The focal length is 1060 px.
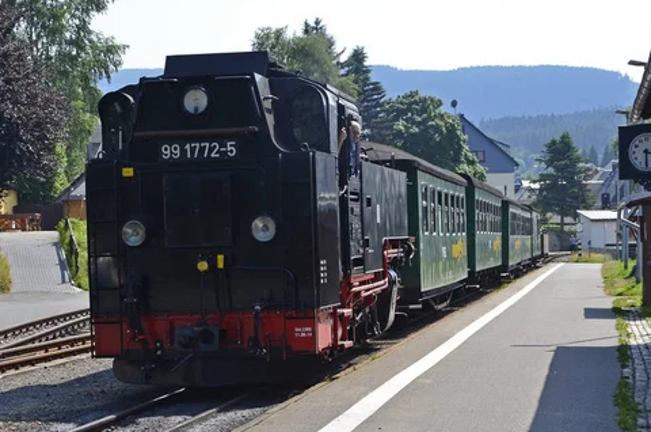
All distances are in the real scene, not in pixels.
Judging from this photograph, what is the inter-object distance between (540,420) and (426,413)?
3.44 ft

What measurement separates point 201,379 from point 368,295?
2920mm

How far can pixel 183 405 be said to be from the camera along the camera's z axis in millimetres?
11118

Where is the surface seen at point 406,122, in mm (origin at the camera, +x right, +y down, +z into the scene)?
(6045, -6958, 79809)

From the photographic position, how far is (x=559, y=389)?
1115cm

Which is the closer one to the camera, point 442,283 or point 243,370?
point 243,370

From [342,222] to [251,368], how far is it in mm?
1970

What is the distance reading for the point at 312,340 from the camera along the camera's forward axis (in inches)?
419

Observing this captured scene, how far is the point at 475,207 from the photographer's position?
2565cm

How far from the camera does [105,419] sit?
9846 millimetres

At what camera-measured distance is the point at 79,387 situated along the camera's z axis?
1275 centimetres

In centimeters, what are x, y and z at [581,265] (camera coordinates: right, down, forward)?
(1302, 252, 5412)

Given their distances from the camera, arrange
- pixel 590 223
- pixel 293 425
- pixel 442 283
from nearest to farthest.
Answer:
pixel 293 425 → pixel 442 283 → pixel 590 223

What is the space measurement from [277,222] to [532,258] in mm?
38345

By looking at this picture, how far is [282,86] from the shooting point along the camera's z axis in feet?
37.4

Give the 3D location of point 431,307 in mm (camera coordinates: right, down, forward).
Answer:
(2116, 1819, 21114)

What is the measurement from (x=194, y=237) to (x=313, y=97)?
6.32 feet

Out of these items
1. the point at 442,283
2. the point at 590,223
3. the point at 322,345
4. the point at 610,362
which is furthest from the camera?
the point at 590,223

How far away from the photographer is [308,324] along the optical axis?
10.6m

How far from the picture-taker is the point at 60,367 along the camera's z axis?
1479cm

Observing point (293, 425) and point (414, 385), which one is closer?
point (293, 425)

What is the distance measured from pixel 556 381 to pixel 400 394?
2020 mm

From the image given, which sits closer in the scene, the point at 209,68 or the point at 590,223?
the point at 209,68
